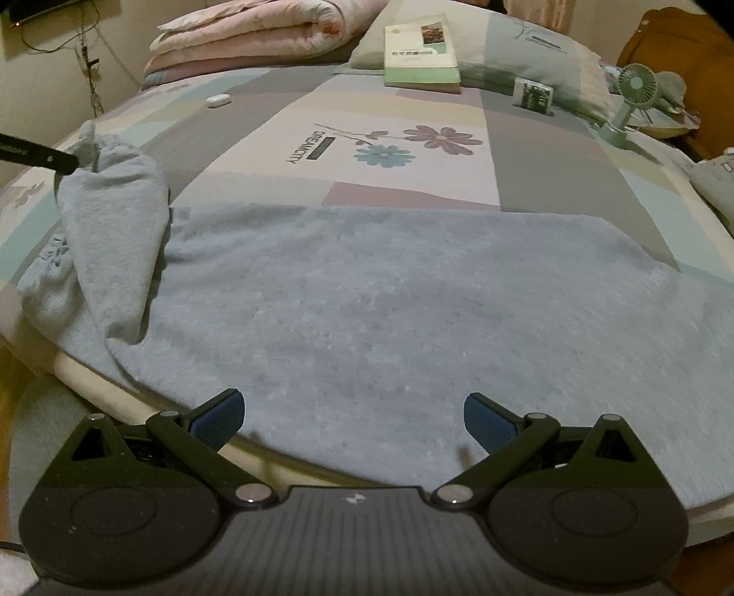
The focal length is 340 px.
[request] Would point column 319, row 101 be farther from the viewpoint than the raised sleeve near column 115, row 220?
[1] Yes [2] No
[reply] 1
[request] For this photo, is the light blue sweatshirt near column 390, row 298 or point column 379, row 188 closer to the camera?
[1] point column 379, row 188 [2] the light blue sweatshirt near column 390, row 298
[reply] 2
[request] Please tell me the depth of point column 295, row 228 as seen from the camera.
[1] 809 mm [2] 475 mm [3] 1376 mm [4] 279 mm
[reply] 4
